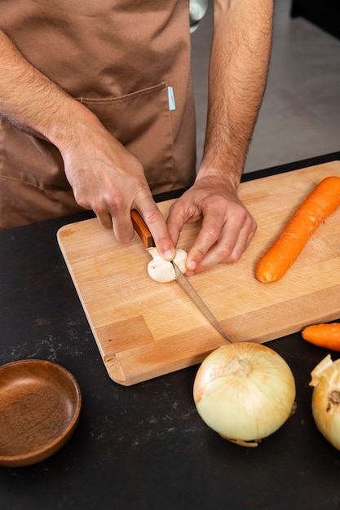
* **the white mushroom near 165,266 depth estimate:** 34.9 in
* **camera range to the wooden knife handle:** 35.1 in
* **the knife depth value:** 34.9 in
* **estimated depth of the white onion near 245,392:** 28.2 in
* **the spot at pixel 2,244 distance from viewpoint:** 38.0 in
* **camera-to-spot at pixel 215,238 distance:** 35.9 in
